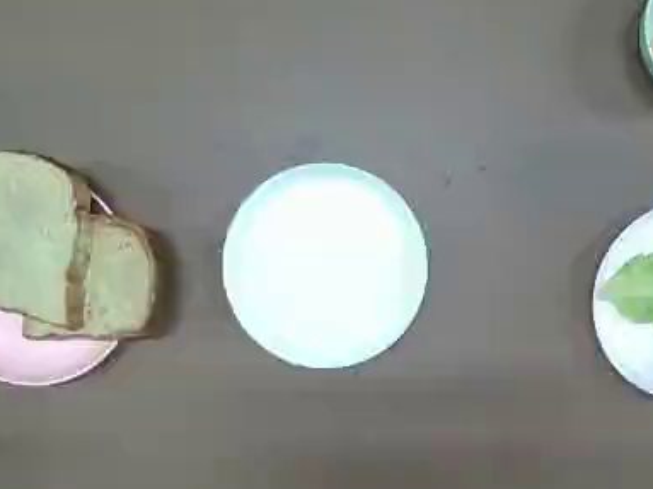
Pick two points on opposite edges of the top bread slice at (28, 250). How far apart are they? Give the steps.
Actual size ≈ 13.8 cm
Opposite edges: (24, 315), (34, 155)
Size in pixels = √((34 − 24)² + (315 − 155)²) = 160 px
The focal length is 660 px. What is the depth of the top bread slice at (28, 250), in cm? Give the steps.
Depth = focal length × actual size ÷ size in pixels = 660 × 13.8 ÷ 160 = 56.9 cm
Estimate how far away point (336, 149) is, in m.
0.60
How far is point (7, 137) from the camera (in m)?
0.60
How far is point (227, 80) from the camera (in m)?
0.60
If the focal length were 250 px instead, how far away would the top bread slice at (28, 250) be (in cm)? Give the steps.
Depth = focal length × actual size ÷ size in pixels = 250 × 13.8 ÷ 160 = 21.6 cm
